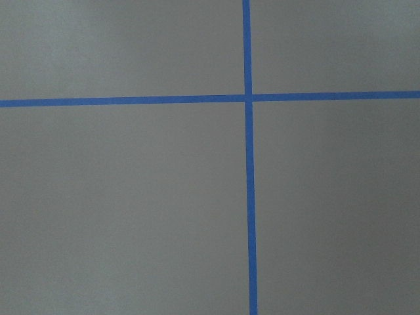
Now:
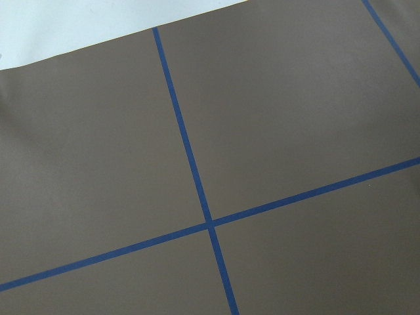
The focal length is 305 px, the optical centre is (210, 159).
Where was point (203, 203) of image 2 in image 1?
[247, 73]
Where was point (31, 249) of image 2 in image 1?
[54, 72]
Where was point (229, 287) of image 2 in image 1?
[251, 163]
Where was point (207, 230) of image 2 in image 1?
[243, 103]
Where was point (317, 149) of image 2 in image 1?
[391, 49]
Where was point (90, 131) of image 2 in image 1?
out of view
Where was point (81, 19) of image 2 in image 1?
out of view
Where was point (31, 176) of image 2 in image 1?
out of view
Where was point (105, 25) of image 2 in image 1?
out of view
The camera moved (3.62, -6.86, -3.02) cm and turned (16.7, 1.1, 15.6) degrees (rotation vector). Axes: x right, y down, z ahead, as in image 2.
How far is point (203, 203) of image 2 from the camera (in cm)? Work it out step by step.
In image 1: (247, 73)
Lens distortion: small
With the camera's turn undone = (247, 73) rotated by (-16.7, -1.1, -15.6) degrees = (228, 157)
Shift in y = 157 - 203 = -46 px
Pixels from centre = 157 - 159 = -2 px
Depth = (focal length * move down - pixels from centre * move ahead) / shift = (305 * (-6.86) - (-2) * (-3.02)) / (-46) = (-2092.3 - 6.04) / (-46) = -2098.34 / (-46) = 45.6 cm
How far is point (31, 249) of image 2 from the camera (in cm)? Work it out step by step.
In image 1: (54, 72)
Lens distortion: small
With the camera's turn undone = (54, 72) rotated by (-16.7, -1.1, -15.6) degrees = (44, 207)
Shift in y = 207 - 249 = -42 px
Pixels from centre = 207 - 159 = 48 px
Depth = (focal length * move down - pixels from centre * move ahead) / shift = (305 * (-6.86) - 48 * (-3.02)) / (-42) = (-2092.3 - (-144.96)) / (-42) = -1947.34 / (-42) = 46.4 cm
